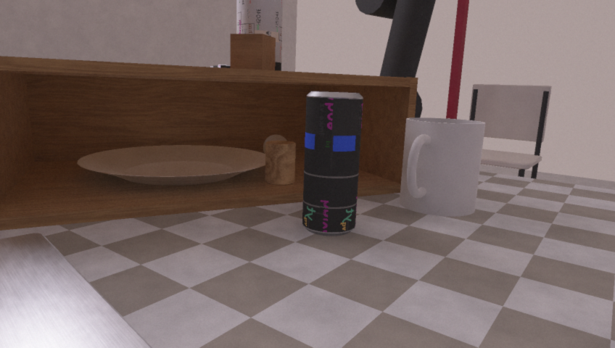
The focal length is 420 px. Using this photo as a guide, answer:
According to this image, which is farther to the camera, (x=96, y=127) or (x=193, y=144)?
(x=193, y=144)

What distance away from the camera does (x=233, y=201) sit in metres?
0.475

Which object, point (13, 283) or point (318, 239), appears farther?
point (318, 239)

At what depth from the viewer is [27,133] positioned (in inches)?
23.49

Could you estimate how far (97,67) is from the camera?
391mm

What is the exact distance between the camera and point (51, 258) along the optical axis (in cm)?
29.8

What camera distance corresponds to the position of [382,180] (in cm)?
59.4

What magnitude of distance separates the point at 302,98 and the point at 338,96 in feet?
1.482

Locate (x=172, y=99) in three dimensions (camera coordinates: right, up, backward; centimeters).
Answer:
(-22.8, 12.6, -71.0)

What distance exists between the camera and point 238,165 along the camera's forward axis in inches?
24.82

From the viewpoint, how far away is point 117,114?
2.225ft

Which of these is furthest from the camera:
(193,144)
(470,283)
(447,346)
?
(193,144)

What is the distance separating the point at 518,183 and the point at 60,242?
24.90 inches

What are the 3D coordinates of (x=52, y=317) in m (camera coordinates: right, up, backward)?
(-0.136, -0.077, -0.224)

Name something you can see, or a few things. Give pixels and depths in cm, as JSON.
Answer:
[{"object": "mug", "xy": [441, 165], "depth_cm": 46.5}, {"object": "block", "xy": [252, 51], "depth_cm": 47.4}, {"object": "plate", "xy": [174, 163], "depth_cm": 64.6}, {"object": "can", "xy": [331, 162], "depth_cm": 38.0}]

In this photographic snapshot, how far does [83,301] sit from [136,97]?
508 mm

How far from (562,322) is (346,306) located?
134mm

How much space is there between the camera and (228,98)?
751 mm
